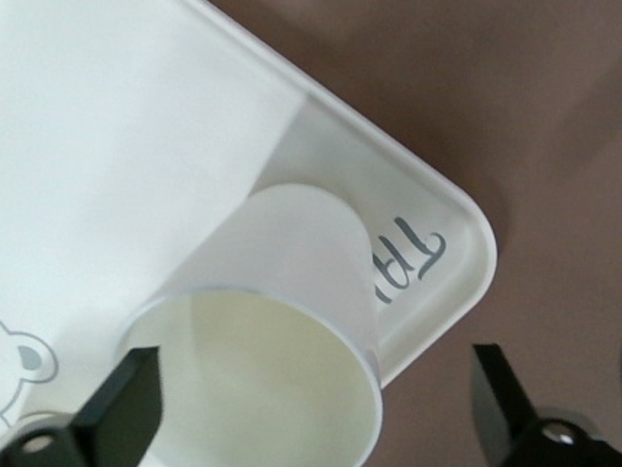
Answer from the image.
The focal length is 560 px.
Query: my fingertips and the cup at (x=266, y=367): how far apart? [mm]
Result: I estimate 24 mm.
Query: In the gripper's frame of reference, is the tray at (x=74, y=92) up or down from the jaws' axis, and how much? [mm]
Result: The gripper should go 77 mm up.
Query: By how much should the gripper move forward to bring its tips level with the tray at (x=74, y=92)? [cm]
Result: The tray at (x=74, y=92) is 5.9 cm ahead.
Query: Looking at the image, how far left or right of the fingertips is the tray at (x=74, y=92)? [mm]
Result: About 94 mm to the left.
